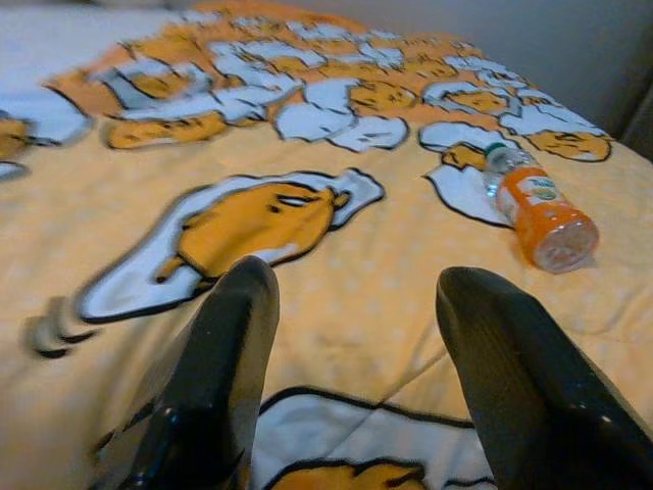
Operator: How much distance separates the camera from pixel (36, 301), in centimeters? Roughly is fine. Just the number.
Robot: 26
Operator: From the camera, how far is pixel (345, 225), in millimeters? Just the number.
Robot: 356
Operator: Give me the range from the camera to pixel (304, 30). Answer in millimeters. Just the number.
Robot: 1055
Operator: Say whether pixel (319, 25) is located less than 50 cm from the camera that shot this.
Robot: No
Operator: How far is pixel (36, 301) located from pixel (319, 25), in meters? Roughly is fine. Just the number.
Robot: 1.07
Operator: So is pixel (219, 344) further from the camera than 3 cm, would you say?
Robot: Yes
